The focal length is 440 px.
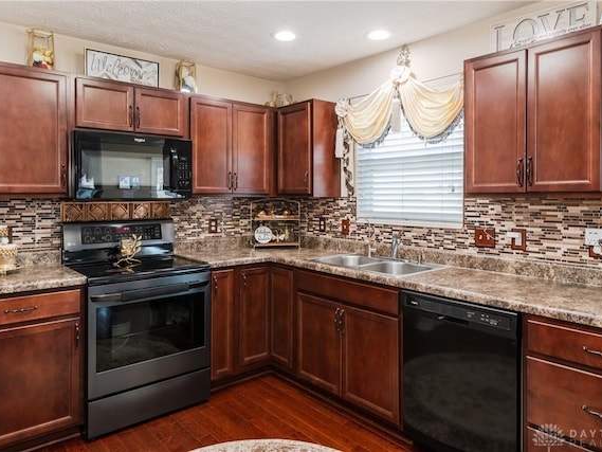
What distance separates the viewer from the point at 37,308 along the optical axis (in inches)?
95.1

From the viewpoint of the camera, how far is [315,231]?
3.96 metres

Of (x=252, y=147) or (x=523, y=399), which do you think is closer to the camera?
(x=523, y=399)

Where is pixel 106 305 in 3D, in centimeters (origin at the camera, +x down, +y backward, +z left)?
(46, -262, 113)

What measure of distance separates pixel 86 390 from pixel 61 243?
1.02 meters

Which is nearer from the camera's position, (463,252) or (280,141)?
(463,252)

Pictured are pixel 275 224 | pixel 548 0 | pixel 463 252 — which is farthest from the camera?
pixel 275 224

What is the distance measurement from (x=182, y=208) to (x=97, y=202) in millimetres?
666

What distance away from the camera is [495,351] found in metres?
2.01

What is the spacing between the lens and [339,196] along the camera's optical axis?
3.72 meters

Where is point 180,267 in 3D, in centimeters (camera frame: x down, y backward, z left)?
(27, -293, 79)

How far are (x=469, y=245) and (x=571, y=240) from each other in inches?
24.1

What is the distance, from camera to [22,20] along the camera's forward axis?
281cm

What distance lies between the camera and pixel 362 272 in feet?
8.74

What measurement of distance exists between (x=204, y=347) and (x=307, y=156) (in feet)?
5.39

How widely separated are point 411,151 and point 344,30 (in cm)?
96

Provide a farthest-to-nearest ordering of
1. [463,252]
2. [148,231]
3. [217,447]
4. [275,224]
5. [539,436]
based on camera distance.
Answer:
[275,224] > [148,231] > [463,252] > [539,436] > [217,447]

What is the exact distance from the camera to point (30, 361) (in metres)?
2.41

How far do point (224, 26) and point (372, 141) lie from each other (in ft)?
4.31

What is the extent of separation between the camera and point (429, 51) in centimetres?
303

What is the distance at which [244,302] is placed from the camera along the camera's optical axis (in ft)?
10.8

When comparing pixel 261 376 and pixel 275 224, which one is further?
pixel 275 224

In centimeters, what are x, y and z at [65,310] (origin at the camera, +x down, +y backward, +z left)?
(47, -250, 131)
